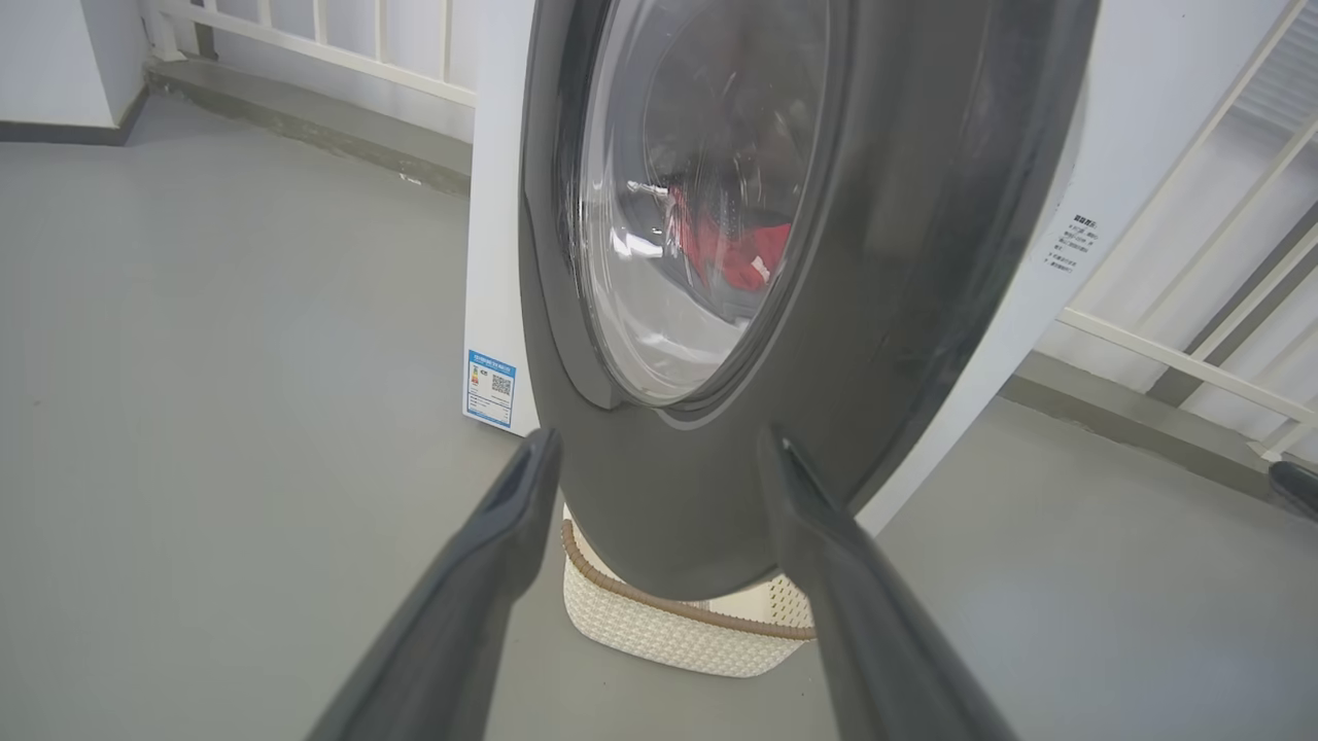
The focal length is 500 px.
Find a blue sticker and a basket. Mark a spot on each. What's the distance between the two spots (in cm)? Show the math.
Blue sticker: at (491, 377), depth ≈ 65.5 cm
Basket: at (729, 636), depth ≈ 43.0 cm
Offset across the image ≈ 35.4 cm
Depth offset = 65.5 - 43.0 = 22.5 cm
Straight-line distance = √(offset across the image² + depth offset²) = √(35.4² + 22.5²) = 41.9 cm
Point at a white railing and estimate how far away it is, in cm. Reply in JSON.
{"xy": [258, 29], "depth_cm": 132.9}
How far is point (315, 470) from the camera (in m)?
0.59
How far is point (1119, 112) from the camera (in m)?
0.36
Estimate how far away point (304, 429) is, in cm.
63.8
